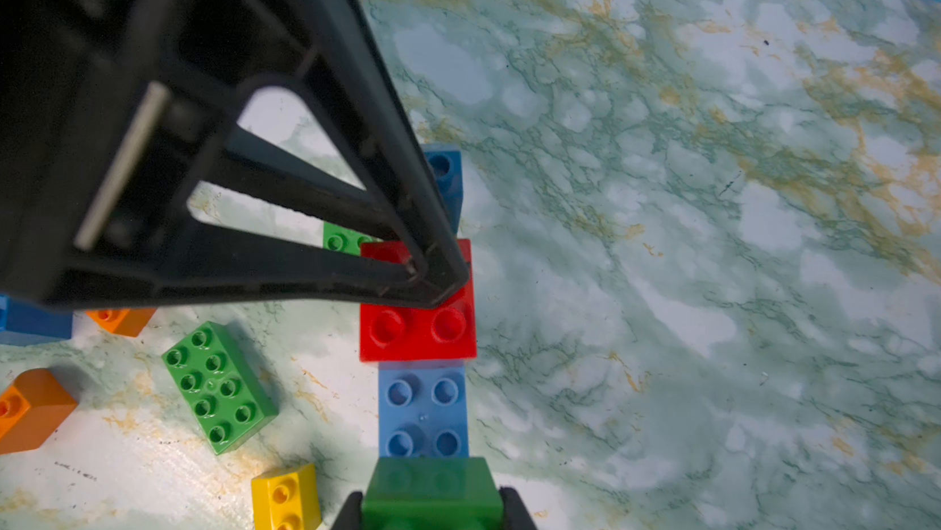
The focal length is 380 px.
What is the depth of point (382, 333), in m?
0.104
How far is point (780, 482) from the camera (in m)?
0.214
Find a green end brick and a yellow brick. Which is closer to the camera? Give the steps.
Green end brick: at (211, 372), depth ≈ 21.0 cm
Yellow brick: at (283, 491), depth ≈ 18.8 cm
Comparison: 18.8 < 21.0
Answer: yellow brick
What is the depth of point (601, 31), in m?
0.279
